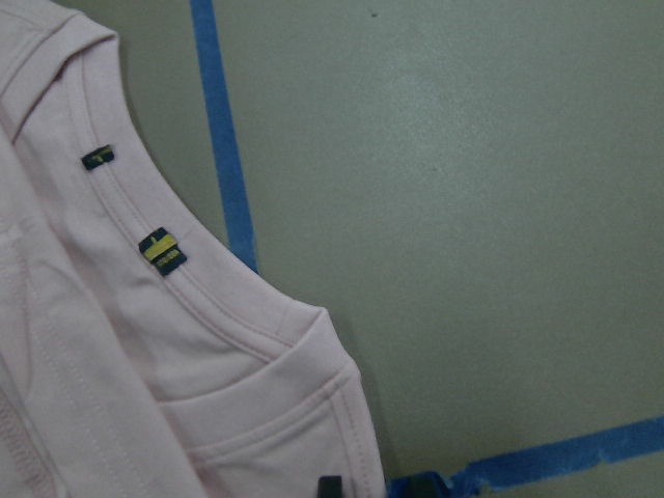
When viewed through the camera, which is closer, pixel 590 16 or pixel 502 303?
pixel 502 303

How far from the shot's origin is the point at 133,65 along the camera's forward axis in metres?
0.210

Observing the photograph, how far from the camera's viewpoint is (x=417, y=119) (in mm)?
196

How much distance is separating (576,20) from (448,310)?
0.465 ft

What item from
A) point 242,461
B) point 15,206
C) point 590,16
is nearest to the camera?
point 242,461

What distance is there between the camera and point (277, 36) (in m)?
0.211

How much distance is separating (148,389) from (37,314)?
5.0 cm

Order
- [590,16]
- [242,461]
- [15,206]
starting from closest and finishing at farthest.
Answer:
[242,461]
[15,206]
[590,16]

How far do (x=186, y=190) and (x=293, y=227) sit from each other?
0.046 metres

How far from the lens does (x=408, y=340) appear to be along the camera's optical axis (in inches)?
6.65

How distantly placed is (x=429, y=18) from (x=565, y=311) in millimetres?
136

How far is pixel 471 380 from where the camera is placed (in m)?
0.164

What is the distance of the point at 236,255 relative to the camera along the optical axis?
0.595 feet

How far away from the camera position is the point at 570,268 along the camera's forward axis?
17.4cm

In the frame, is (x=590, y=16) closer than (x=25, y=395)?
No

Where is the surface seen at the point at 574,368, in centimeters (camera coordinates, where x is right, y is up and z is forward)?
(8.2, -4.1, 16.3)

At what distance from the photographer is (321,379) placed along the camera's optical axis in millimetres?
162

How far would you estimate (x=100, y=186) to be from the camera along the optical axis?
190 millimetres

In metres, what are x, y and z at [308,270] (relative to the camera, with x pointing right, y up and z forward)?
(-0.009, -0.009, 0.179)

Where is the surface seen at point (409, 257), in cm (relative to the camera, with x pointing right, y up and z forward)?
(2.8, -0.4, 17.8)

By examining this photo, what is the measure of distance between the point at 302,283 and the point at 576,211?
10.7 cm

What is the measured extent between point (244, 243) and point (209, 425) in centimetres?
6.6

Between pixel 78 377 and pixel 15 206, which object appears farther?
pixel 15 206
